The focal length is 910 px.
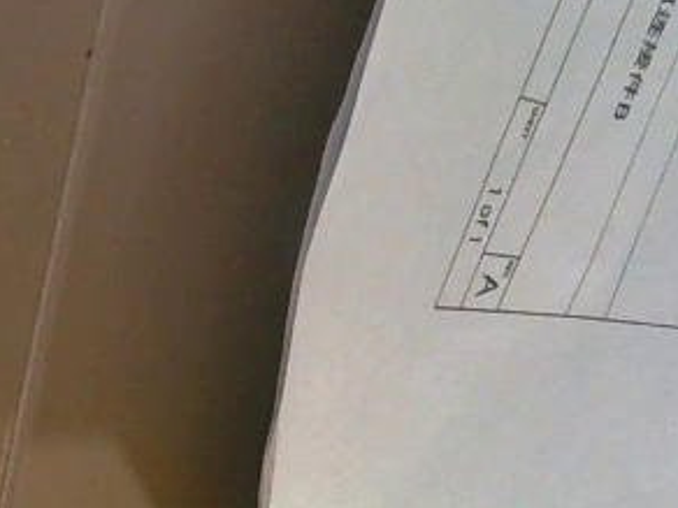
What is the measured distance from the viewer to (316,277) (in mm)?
96

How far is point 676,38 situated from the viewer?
0.116 metres

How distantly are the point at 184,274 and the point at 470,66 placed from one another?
0.038 meters

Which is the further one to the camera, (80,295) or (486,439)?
(486,439)

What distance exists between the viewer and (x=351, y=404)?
0.105 meters

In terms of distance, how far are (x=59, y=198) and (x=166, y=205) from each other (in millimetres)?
10

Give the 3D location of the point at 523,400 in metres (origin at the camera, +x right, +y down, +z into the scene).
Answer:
(0.025, 0.020, 0.124)

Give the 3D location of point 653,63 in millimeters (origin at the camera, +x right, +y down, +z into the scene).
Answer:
(38, -23, 115)

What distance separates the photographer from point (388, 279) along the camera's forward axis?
10.2cm

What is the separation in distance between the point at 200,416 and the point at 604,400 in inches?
2.65

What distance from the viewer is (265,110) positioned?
0.281 feet

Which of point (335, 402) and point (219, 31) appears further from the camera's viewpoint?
point (335, 402)

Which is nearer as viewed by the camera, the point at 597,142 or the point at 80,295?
the point at 80,295

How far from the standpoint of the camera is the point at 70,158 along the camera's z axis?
0.248 ft

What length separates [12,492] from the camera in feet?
0.275

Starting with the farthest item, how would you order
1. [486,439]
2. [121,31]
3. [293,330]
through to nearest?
1. [486,439]
2. [293,330]
3. [121,31]

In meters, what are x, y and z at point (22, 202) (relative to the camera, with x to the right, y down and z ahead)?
(-0.027, -0.004, 0.075)

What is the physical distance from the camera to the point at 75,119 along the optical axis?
75 millimetres

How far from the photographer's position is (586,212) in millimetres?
118

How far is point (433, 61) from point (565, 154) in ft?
0.083

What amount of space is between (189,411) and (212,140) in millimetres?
29

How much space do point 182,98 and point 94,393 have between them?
0.029 m

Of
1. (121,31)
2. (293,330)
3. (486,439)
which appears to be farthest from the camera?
(486,439)
